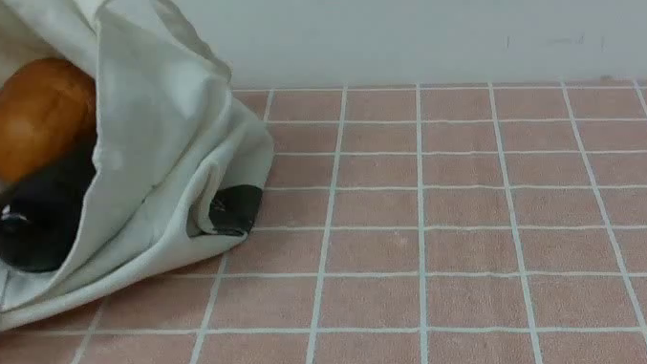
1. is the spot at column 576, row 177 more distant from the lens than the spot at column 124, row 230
Yes.
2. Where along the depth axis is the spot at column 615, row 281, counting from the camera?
410 millimetres or so.
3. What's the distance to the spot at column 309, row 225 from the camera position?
457 millimetres or so.
